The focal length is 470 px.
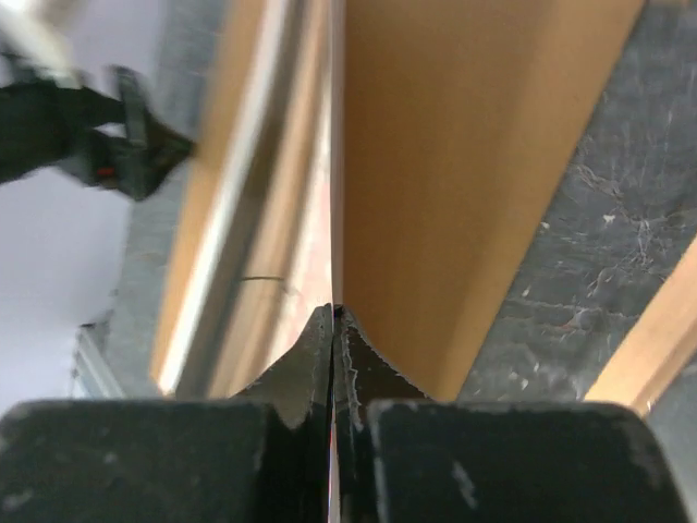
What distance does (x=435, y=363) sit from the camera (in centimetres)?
25.4

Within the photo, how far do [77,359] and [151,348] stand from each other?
0.235 meters

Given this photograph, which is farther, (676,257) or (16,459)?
(676,257)

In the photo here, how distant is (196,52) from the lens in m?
0.420

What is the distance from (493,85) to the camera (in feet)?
0.755

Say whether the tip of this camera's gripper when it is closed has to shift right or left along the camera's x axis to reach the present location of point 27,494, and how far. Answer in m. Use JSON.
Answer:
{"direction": "left", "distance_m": 0.016}

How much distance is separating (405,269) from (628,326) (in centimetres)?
10.9

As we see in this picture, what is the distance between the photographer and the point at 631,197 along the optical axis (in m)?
0.195

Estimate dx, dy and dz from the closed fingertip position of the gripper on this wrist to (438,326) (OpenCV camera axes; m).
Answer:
(0.053, 0.017, 0.103)

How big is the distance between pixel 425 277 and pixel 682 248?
0.115 meters

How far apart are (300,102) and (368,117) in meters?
0.076

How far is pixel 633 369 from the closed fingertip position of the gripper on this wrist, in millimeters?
117

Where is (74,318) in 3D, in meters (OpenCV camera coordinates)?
(-0.376, 0.078, 0.633)

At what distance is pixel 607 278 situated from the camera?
0.659 ft

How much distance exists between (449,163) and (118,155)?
0.244 meters

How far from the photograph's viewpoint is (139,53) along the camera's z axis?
21.44 inches

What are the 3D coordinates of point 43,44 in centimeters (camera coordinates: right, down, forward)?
(-19.2, -13.6, 28.9)

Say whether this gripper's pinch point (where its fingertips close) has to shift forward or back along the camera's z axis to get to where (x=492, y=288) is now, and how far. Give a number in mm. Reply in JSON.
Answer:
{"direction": "forward", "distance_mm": 86}

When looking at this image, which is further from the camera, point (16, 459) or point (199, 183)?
point (199, 183)

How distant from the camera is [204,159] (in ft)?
1.342

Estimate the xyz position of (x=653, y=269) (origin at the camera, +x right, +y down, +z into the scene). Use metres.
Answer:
(0.122, 0.003, 0.190)

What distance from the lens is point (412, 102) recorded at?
0.256m

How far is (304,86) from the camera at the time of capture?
324 mm

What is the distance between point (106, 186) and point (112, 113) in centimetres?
5.9

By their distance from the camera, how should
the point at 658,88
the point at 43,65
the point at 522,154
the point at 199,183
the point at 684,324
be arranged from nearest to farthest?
the point at 684,324 < the point at 658,88 < the point at 522,154 < the point at 43,65 < the point at 199,183

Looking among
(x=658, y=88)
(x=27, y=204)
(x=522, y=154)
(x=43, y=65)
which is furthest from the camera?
(x=27, y=204)

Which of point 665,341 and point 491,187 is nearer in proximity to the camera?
point 665,341
